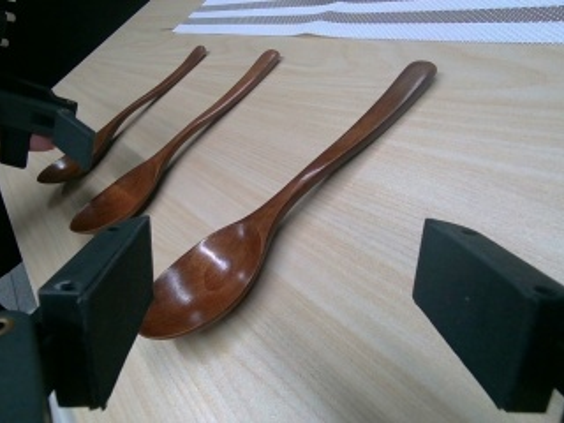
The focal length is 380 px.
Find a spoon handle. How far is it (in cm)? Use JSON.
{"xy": [411, 83], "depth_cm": 18.3}
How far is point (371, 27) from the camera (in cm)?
24.2
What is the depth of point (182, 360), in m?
0.159
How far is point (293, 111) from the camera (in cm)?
22.9
